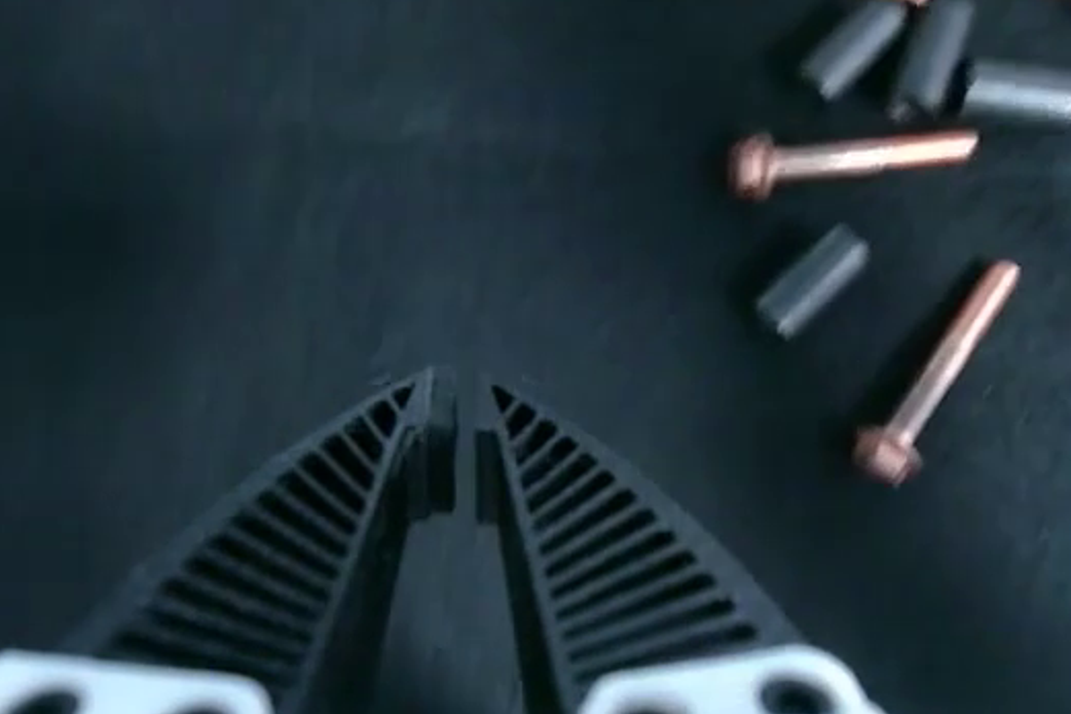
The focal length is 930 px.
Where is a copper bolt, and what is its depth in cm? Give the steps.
Pixel: (761, 163)
Opposite edges: (730, 167), (962, 162)
Size in pixels = sqrt((962 - 730)^2 + (167 - 162)^2) = 232 px
Physical size ≈ 7.3 cm
Distance from the camera = focal length * physical size / size in pixels = 930 * 7.3 / 232 = 29.3 cm
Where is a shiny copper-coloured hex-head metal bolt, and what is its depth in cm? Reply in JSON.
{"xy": [884, 449], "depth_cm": 25.7}
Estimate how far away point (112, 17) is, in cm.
29.6
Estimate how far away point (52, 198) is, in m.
0.287
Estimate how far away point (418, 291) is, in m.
0.280
